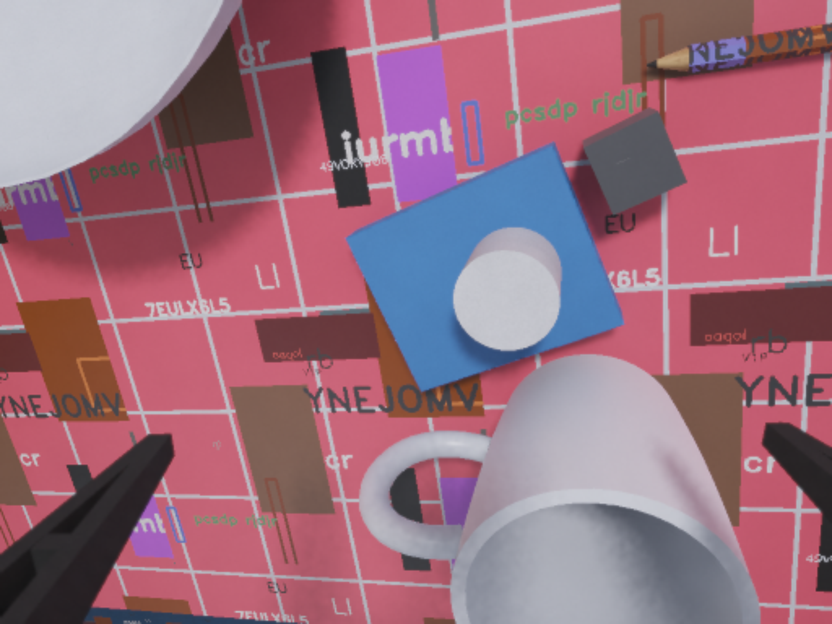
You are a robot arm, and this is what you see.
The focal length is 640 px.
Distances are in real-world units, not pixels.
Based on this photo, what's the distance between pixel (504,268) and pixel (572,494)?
6.8 cm
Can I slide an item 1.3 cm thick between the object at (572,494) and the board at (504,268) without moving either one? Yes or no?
No
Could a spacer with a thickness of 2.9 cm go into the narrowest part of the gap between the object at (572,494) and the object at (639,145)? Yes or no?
Yes
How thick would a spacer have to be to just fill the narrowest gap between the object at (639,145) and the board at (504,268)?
0.9 cm
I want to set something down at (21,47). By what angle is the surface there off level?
41°
